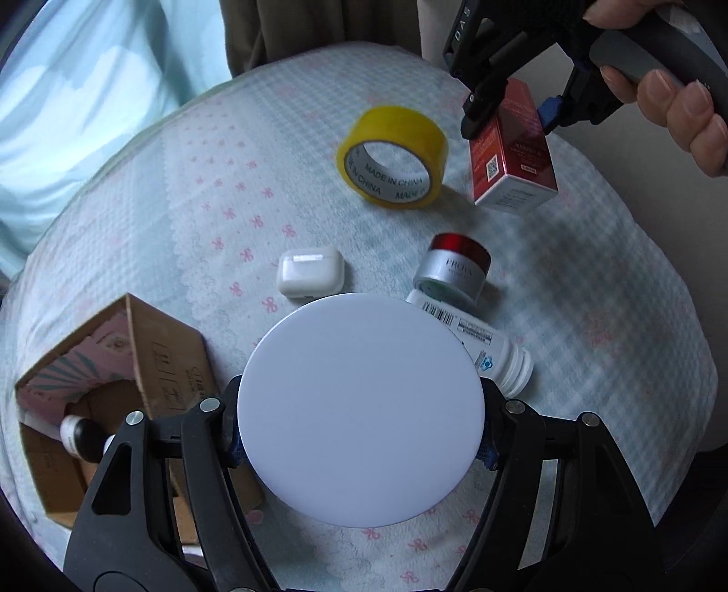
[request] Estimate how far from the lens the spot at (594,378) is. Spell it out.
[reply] eighteen centimetres
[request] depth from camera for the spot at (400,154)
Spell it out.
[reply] thirty centimetres
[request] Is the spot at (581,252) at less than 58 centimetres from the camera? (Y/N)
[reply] Y
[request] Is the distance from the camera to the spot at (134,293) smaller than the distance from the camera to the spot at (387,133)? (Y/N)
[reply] N
